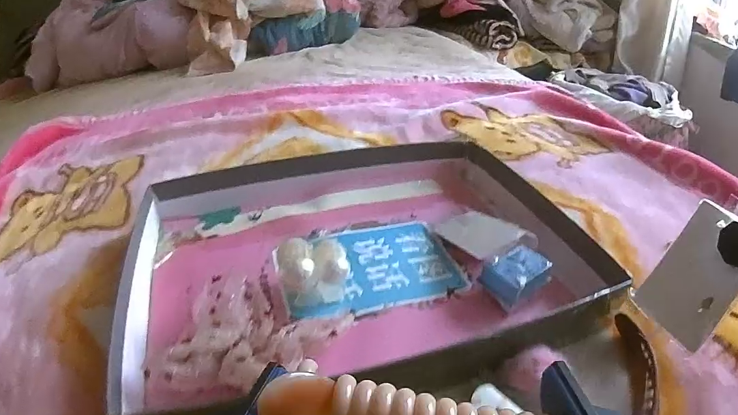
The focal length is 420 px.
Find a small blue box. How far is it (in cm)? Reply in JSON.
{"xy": [514, 276], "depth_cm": 25.6}
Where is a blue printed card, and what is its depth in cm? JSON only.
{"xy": [400, 263], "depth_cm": 29.3}
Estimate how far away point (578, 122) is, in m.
0.566
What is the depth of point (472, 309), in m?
0.264
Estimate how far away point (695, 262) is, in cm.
15.9
